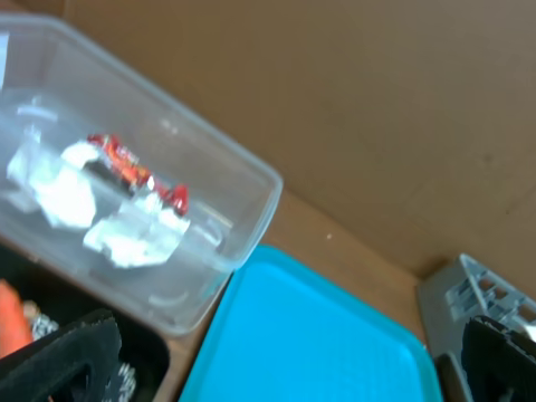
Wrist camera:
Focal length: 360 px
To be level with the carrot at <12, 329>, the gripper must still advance 10.0 centimetres.
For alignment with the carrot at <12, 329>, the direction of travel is left.
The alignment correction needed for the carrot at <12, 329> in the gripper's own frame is 18.0 centimetres to the left and 10.3 centimetres down.
